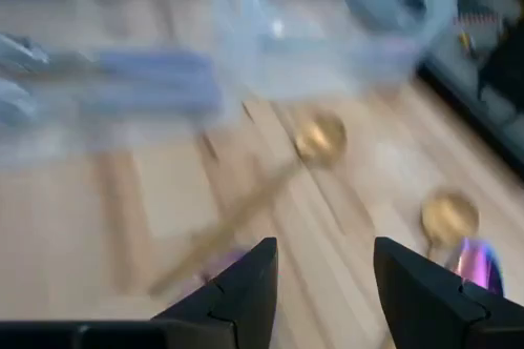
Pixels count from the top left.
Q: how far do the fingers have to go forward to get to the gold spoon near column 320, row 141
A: 6 inches
